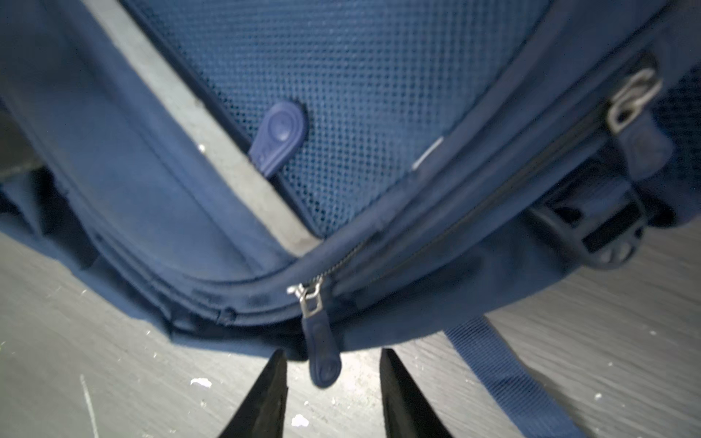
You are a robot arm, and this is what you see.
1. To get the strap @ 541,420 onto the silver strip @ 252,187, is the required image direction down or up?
up
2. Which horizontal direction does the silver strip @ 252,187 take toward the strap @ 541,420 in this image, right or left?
right
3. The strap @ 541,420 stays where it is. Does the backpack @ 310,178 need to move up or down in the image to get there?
down
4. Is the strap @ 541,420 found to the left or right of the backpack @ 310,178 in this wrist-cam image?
right
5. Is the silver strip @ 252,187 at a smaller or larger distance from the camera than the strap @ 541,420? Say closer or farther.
closer
